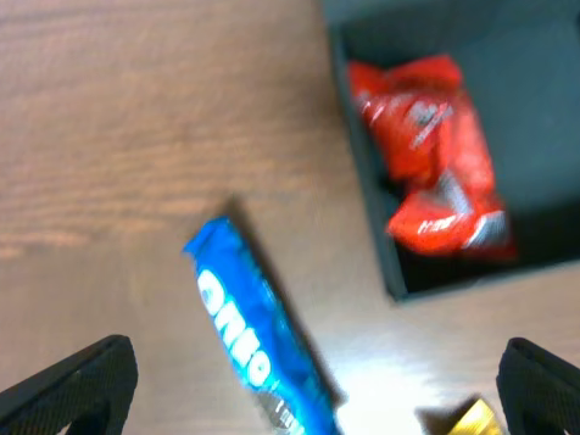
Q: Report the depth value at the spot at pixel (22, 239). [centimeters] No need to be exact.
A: 36
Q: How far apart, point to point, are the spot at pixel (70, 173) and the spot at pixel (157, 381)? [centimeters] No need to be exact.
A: 19
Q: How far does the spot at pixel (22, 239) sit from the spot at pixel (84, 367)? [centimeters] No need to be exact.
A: 34
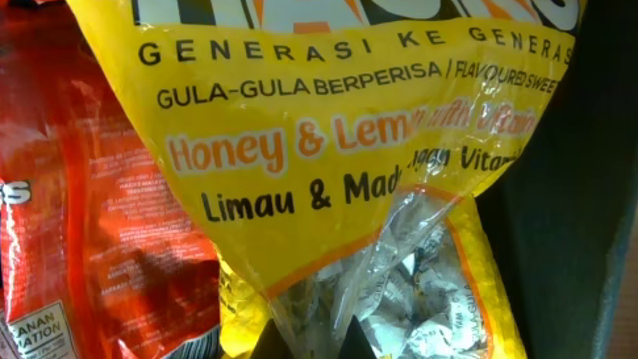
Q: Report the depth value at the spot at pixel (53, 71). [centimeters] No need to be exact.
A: 12
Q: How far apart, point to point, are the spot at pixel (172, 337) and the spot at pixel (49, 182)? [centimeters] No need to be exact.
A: 7
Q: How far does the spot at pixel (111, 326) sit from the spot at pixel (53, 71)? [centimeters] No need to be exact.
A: 8
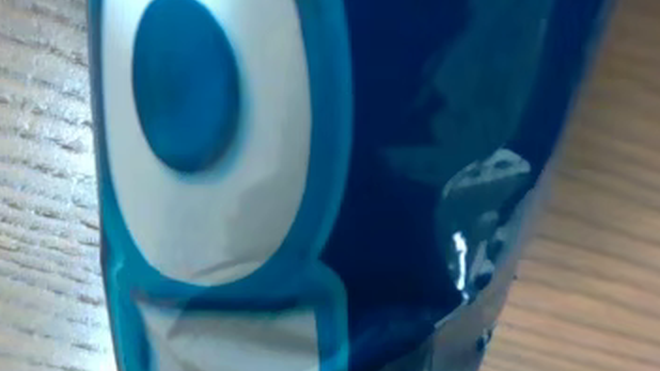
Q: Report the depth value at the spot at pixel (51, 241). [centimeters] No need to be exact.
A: 10
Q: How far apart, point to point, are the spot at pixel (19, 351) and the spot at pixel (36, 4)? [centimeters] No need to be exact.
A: 7
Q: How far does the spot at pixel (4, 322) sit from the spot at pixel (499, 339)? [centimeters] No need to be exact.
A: 9
